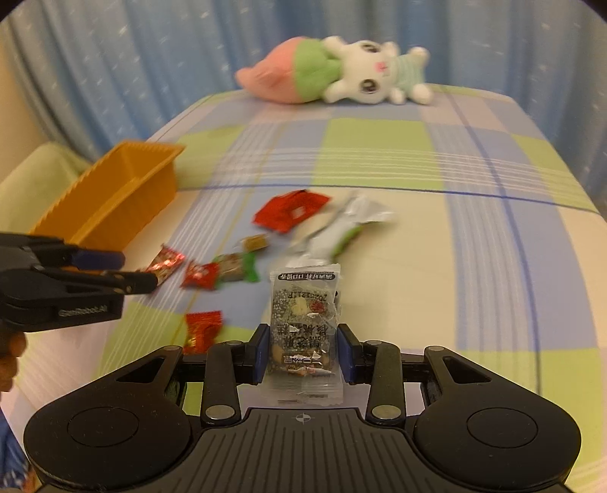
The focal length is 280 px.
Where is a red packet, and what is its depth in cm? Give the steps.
Pixel: (289, 209)
Endpoints: (281, 195), (300, 222)
Apparent size = sqrt((300 - 281)^2 + (222 - 195)^2) = 33 px
True size ≈ 3.1 cm
Distance = focal length * true size / apparent size = 280 * 3.1 / 33 = 26.3 cm
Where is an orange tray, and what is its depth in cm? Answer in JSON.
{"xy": [99, 195], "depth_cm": 38.4}
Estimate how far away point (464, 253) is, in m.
0.22
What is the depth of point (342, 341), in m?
0.12
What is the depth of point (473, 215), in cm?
24.4
